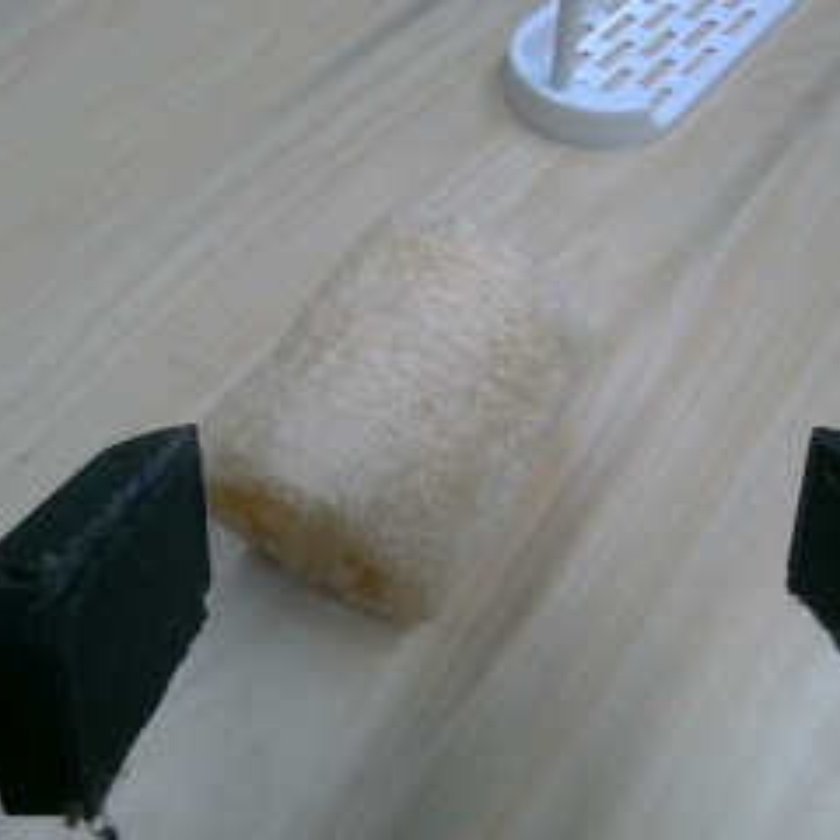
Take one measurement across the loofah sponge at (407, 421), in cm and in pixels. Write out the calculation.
True size ≈ 5.8 cm
Opposite edges: (291, 327), (508, 503)
Size in the image = √((508 - 291)² + (503 - 327)²) = 279 px
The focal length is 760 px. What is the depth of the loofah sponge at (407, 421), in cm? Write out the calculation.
Distance from the camera = focal length · true size / size in the image = 760 · 5.8 / 279 = 15.8 cm
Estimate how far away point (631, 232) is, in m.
0.244
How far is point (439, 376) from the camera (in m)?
0.150
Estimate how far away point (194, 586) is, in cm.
9.0
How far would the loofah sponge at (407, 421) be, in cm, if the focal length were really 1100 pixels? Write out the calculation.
Distance from the camera = focal length · true size / size in the image = 1100 · 5.8 / 279 = 22.9 cm
